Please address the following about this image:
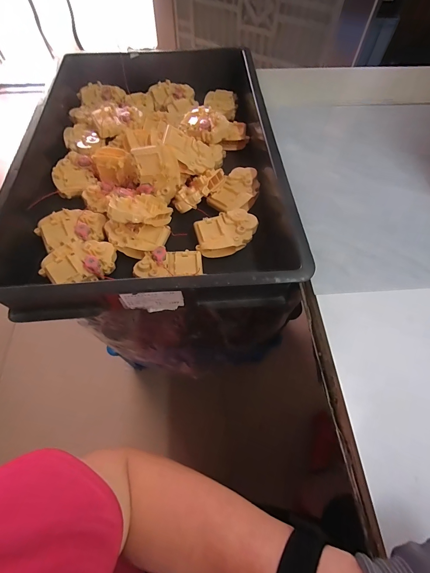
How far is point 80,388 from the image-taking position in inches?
39.54

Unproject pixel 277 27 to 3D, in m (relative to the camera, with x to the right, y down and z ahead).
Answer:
(0.307, -1.279, 1.419)

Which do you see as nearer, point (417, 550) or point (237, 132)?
point (417, 550)

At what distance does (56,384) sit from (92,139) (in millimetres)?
847

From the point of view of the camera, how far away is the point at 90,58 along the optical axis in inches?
24.89

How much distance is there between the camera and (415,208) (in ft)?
1.422

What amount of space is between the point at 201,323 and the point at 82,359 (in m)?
0.740

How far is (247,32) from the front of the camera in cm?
147.1

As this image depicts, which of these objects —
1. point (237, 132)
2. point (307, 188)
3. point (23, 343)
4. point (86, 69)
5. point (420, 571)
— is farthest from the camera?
point (23, 343)

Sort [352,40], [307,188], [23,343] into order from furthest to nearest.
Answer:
1. [352,40]
2. [23,343]
3. [307,188]

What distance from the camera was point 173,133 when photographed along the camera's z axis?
1.587 feet

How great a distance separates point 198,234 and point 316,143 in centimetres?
26.1

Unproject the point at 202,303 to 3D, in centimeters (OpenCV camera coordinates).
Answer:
(-1.8, 2.4, 40.6)

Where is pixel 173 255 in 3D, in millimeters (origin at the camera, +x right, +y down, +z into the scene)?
(-61, -45, 423)

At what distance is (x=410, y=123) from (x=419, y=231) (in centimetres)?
22.8

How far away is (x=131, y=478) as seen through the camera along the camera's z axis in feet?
0.811

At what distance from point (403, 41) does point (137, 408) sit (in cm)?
281.7

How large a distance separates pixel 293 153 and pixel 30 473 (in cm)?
51.2

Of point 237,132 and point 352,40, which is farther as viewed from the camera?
point 352,40

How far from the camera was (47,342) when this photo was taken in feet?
3.487

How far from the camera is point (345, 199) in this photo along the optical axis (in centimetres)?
44.5

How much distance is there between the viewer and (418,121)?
0.506 m

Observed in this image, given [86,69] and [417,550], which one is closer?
[417,550]
